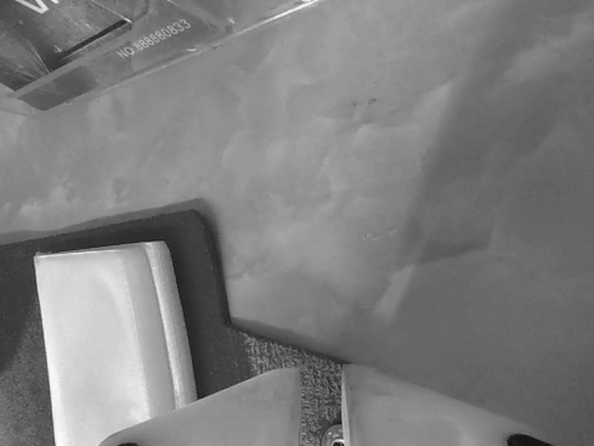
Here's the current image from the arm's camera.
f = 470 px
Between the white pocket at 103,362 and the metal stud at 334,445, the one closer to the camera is the metal stud.
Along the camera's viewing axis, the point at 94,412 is 0.139 m out.
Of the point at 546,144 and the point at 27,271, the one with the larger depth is the point at 27,271.
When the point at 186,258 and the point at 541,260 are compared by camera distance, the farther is the point at 186,258.
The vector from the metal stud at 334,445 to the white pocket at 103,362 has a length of 0.069 m.
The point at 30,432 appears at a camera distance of 0.181 m.
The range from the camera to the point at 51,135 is 0.165 m.
